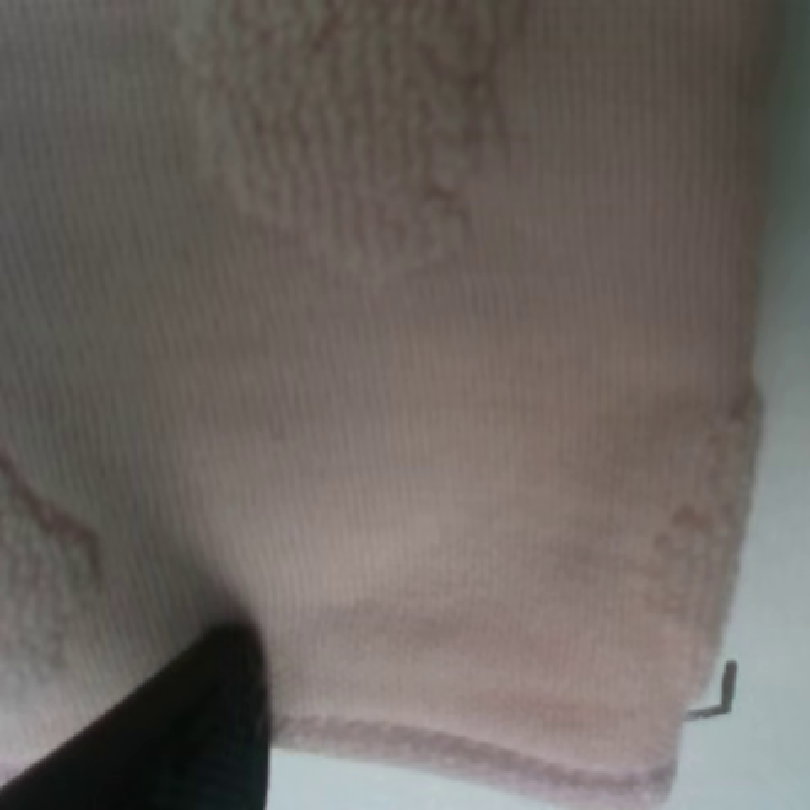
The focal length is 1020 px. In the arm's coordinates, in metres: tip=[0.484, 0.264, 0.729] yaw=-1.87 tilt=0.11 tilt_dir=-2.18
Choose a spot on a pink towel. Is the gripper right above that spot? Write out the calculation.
Pink towel: pixel (377, 282)
Where the gripper would land: (576, 653)
Error right in the image ~ -0.020 m
Error up in the image ~ 0.048 m
Image right, in the arm's axes = (cos(yaw), sin(yaw)) = (cos(-1.87), sin(-1.87)) = (-0.295, -0.956)
Image up, in the arm's axes = (-sin(yaw), cos(yaw)) = (0.956, -0.295)
Move = error right * image right + error up * image up = -0.020 * (-0.295, -0.956) + 0.048 * (0.956, -0.295) = (0.052, 0.005) m
Goal = tip + move = (0.484, 0.264) + (0.052, 0.005) = (0.536, 0.269) m
Length of the move = sqrt(0.052**2 + 0.005**2) = 0.052 m
Lined up (within 0.02 m)? 0.052 >= 0.02, so no
